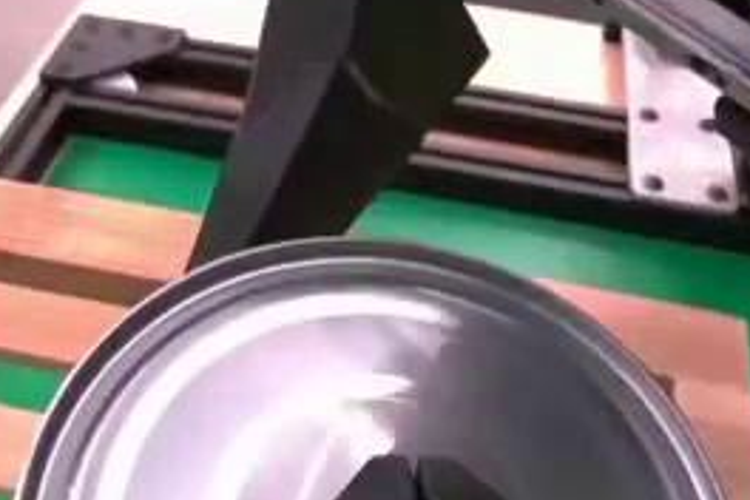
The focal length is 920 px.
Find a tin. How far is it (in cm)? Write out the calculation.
Location: (336, 350)
Edge pixels: (27, 470), (694, 438)
Span in pixels = √((694 - 27)² + (470 - 438)²) = 668 px
True span ≈ 8.8 cm
Distance from the camera = focal length × true span / span in pixels = 920 × 8.8 / 668 = 12.1 cm
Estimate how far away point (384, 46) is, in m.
0.12
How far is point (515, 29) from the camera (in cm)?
48.7
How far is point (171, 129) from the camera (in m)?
0.43
